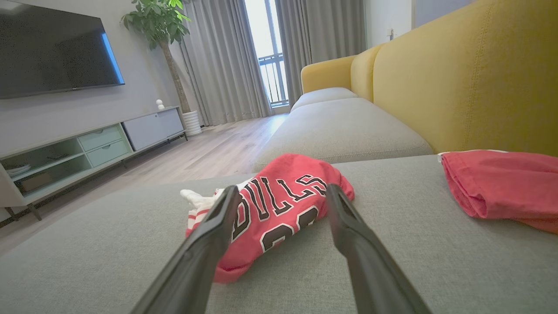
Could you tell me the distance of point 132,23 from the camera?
2.64 metres

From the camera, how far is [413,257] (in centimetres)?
21.1

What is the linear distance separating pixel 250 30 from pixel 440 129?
3.64m

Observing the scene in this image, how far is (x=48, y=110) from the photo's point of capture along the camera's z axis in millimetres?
1770

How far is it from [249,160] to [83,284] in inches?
59.74

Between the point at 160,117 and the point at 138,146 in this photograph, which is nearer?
the point at 138,146

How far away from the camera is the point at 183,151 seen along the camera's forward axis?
8.179ft

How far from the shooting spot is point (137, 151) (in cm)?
226.8

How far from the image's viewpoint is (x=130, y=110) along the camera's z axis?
260.2 cm

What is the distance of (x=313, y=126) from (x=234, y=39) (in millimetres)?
3395

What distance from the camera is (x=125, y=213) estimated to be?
0.42 meters

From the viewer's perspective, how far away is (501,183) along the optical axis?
0.777 feet

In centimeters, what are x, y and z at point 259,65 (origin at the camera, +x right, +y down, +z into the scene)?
(-33.6, -181.7, 356.7)

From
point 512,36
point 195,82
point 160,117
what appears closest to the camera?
point 512,36

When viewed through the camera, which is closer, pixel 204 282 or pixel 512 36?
pixel 204 282

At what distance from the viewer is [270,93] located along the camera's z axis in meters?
3.85

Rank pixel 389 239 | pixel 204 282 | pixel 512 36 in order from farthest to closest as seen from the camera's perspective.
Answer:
pixel 512 36 > pixel 389 239 > pixel 204 282

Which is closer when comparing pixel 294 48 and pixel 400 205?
pixel 400 205

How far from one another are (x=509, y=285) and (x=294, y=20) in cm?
385.2

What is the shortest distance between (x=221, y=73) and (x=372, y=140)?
12.217 ft

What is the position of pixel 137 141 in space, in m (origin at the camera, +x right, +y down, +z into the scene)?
(-1.513, -0.352, 2.273)

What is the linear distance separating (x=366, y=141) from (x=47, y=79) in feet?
8.48

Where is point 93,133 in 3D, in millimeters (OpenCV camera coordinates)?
(-1641, -364, 1846)
